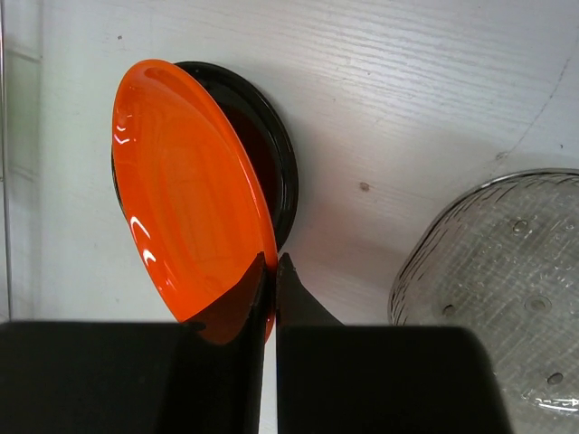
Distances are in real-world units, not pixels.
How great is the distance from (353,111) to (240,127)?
71 millimetres

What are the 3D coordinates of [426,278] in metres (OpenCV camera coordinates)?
(0.082, 0.034, 0.211)

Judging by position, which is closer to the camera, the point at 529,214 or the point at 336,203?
the point at 529,214

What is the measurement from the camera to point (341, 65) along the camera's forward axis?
0.202 metres

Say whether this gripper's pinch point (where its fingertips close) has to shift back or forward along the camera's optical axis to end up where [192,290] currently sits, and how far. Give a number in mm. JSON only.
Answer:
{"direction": "forward", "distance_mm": 69}

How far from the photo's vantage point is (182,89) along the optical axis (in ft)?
0.533

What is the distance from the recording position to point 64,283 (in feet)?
1.170

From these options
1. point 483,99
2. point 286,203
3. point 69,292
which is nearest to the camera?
point 483,99

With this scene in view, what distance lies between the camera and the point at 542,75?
0.168m

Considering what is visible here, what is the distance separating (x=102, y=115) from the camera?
0.921 feet

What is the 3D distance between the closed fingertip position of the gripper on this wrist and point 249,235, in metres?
0.031

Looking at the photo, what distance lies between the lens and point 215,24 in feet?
0.739

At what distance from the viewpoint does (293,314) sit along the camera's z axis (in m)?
0.084

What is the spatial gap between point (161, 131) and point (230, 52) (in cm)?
7.3

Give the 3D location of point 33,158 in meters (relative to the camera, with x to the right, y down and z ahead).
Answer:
(-0.239, -0.059, 0.326)

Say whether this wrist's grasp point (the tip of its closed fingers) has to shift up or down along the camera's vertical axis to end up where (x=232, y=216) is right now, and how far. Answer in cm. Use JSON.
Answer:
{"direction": "up", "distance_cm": 2.0}

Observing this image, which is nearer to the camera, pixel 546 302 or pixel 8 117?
pixel 546 302

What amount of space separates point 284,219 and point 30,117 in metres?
0.263

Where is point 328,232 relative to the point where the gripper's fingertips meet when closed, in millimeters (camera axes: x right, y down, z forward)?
(32, -10, 82)

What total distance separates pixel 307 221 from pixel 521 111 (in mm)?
132

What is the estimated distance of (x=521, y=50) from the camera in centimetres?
16.9

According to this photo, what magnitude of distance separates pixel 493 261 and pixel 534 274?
0.068ft

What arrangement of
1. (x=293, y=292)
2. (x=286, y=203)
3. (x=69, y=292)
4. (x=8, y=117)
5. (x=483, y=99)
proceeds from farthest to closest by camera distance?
1. (x=69, y=292)
2. (x=8, y=117)
3. (x=286, y=203)
4. (x=483, y=99)
5. (x=293, y=292)

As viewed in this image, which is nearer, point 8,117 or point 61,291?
point 8,117

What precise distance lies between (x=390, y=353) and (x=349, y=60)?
0.199 metres

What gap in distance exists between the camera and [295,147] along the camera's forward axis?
0.226m

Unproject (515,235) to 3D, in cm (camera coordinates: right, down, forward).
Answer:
(12.0, 0.7, 18.7)
